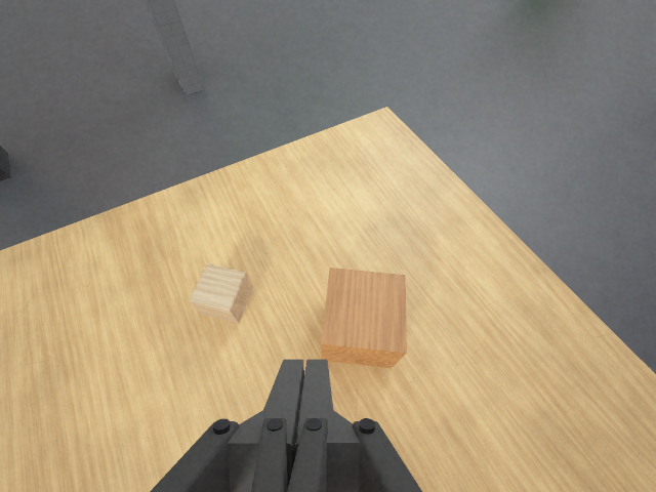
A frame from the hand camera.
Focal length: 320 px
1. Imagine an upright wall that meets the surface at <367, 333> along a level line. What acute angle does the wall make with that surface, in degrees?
90°
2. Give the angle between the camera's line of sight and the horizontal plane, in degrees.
60°
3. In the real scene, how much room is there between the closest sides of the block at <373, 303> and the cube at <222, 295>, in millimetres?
66 mm
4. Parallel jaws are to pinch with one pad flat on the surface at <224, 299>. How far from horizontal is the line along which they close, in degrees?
90°
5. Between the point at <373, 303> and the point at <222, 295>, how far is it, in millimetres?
113 mm
